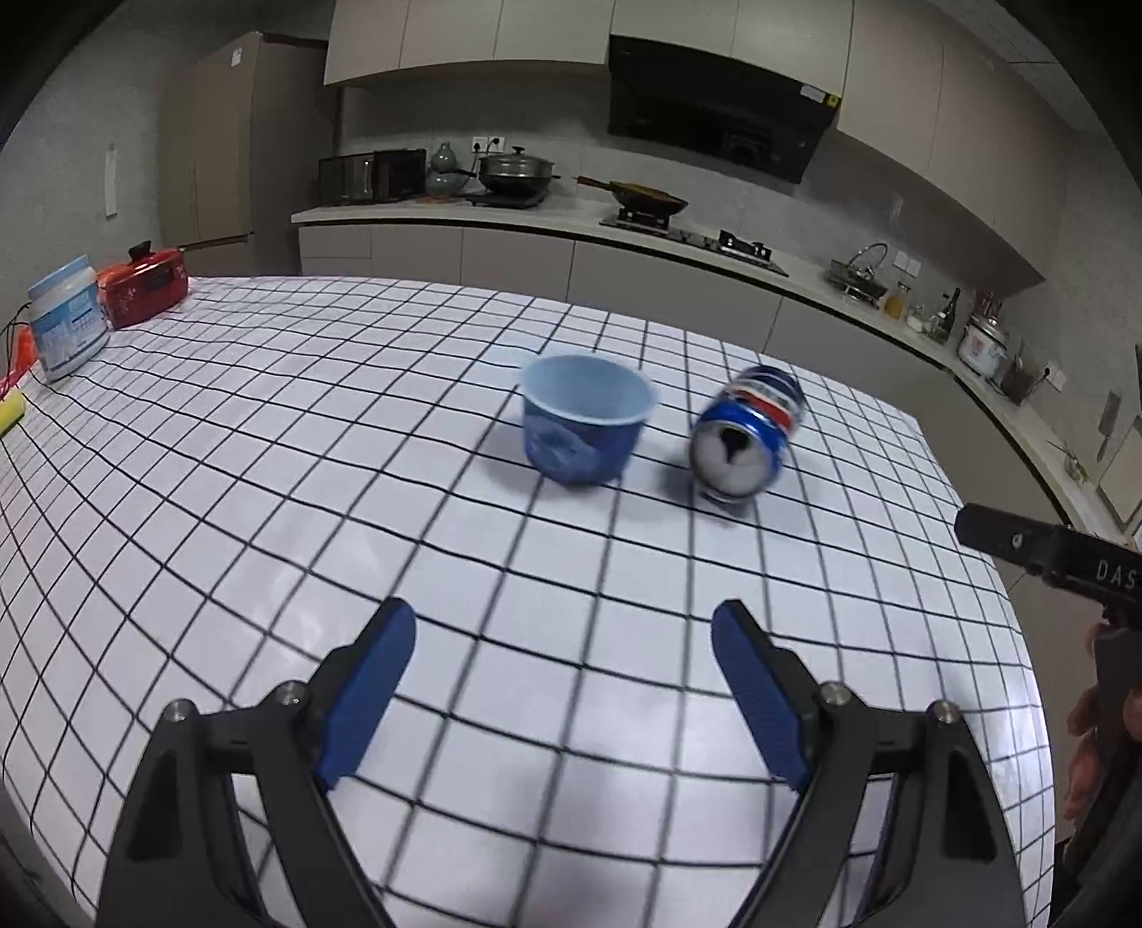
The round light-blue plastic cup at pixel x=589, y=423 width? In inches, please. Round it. ~3 in.
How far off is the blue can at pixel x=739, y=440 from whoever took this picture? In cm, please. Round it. ~23 cm.
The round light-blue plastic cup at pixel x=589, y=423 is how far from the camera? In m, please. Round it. ~0.22 m.
